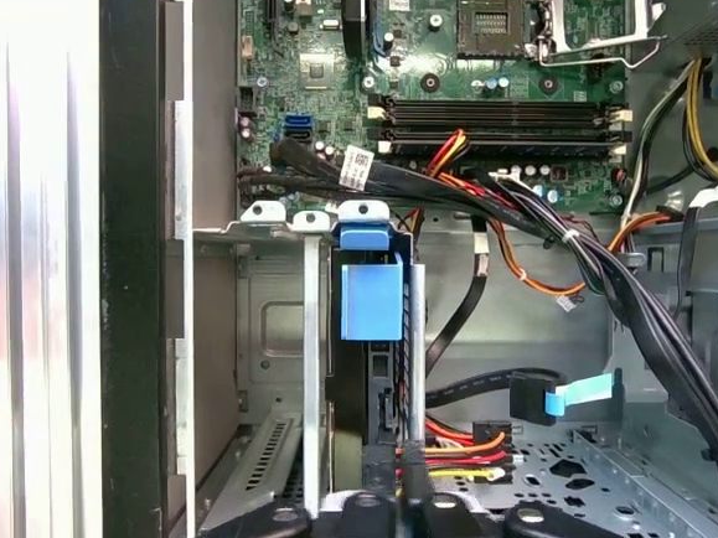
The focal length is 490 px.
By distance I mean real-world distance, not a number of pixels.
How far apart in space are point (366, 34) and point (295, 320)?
17.7cm

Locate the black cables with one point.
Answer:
(645, 295)

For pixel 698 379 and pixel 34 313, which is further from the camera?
pixel 34 313

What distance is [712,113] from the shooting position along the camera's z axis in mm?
318

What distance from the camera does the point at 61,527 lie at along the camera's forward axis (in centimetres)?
33.3

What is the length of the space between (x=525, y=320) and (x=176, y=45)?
0.263 metres

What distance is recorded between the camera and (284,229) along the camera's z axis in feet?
0.606

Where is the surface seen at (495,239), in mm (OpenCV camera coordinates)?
(91, -19, 326)

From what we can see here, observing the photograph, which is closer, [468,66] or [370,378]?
[370,378]

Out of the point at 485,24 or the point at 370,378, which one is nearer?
the point at 370,378

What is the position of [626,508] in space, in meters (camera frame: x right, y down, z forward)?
(0.128, 0.115, 0.232)

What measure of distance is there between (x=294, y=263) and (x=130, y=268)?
171 millimetres

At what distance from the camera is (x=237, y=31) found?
309 mm

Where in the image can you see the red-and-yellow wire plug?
(487, 433)

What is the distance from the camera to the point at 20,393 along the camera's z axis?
328 millimetres

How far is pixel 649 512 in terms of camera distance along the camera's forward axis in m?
0.225

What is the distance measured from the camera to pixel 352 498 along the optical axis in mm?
115

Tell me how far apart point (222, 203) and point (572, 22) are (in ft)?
0.797

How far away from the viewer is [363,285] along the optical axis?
16.9 centimetres
